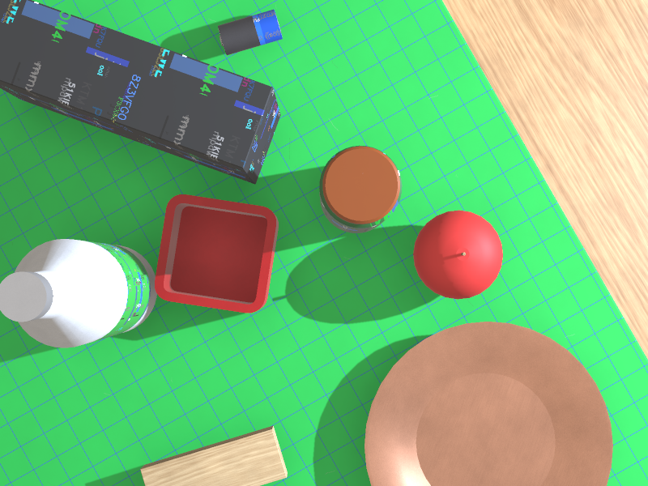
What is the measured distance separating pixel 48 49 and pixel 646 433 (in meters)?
0.583

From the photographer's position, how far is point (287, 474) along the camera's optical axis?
991 mm

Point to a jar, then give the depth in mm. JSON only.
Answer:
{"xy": [360, 189], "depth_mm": 855}

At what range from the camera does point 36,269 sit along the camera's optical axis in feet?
2.509

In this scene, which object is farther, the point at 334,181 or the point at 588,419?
the point at 588,419

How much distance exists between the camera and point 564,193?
1.851 m

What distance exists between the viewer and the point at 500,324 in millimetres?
972

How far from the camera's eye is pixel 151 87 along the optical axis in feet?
2.777

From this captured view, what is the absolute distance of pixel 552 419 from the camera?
38.90 inches

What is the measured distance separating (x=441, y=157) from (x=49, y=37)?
0.346 metres

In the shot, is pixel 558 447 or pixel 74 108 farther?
pixel 558 447

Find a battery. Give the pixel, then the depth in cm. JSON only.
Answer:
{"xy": [249, 32], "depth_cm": 97.5}

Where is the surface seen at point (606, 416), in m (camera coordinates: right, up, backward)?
(0.236, -0.145, -0.970)

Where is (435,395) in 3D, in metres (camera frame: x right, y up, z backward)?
(0.095, -0.130, -0.989)

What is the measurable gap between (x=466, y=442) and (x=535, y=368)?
0.086 meters

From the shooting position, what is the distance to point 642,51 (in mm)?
1857

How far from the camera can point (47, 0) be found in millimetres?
1001

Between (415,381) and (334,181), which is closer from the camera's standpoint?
(334,181)

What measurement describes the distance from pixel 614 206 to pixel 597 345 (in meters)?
0.898
